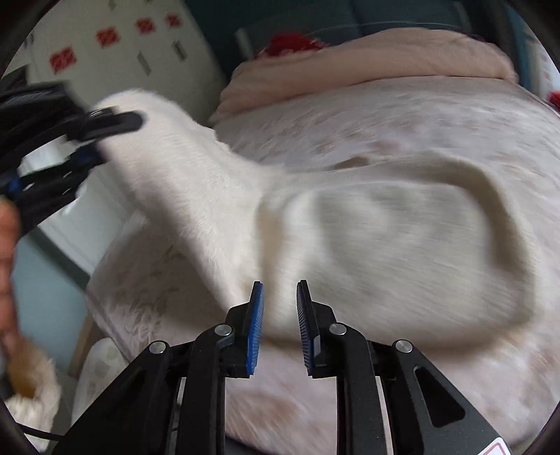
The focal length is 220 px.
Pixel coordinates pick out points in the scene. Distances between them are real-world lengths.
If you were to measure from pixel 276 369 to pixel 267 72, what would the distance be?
43.46 inches

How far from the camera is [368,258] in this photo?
0.195 m

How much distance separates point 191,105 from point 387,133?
1.659 m

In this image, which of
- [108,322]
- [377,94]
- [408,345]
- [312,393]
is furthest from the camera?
[377,94]

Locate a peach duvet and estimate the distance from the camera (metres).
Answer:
[385,67], 0.636 metres

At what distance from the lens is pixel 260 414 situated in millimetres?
141

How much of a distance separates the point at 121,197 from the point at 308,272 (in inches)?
50.21

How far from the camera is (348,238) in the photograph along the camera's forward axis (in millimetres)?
216

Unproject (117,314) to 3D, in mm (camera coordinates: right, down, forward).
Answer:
(-308, 152, 307)

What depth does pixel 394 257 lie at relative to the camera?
0.185m

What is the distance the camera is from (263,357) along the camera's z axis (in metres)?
0.184

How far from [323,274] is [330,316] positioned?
11.4 cm

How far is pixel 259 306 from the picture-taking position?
0.100 meters

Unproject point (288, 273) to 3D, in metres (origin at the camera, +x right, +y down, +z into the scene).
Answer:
(0.009, 0.038, 0.214)

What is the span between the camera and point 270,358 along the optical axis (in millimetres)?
181

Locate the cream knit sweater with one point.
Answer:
(385, 238)

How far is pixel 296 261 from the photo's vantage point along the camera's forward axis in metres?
0.219

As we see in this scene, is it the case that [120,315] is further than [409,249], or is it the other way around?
[120,315]

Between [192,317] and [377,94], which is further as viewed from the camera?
[377,94]
